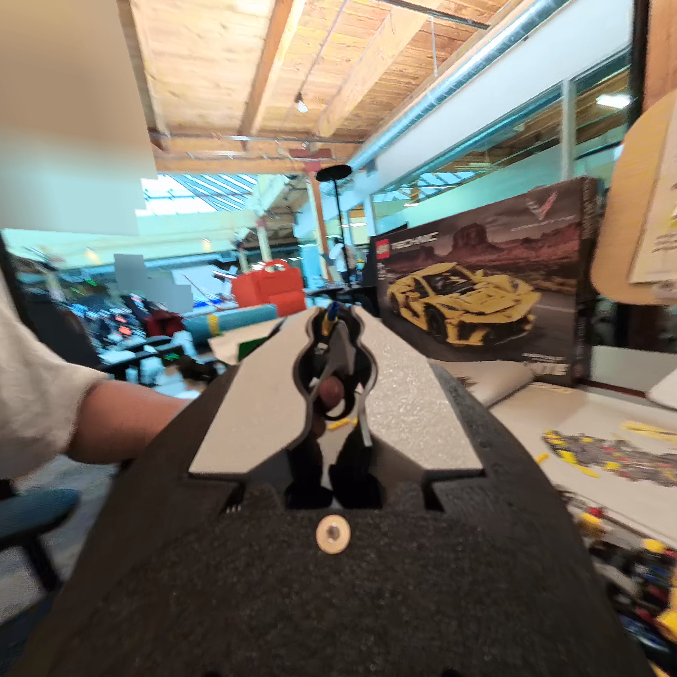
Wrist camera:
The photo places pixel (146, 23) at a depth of 263 cm.
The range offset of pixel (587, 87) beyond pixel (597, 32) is 40 cm.
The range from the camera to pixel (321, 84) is 388 cm.
